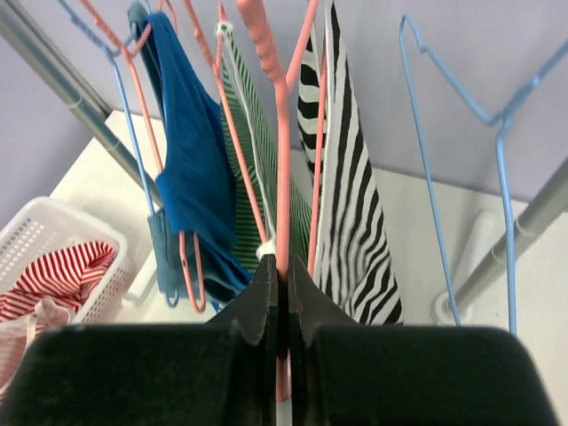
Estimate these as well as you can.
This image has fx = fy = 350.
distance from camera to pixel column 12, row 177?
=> 29.9 inches
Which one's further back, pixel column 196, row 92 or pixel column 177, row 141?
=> pixel column 196, row 92
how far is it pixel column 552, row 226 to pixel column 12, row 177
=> 42.4 inches
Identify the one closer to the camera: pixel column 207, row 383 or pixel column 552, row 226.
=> pixel column 207, row 383
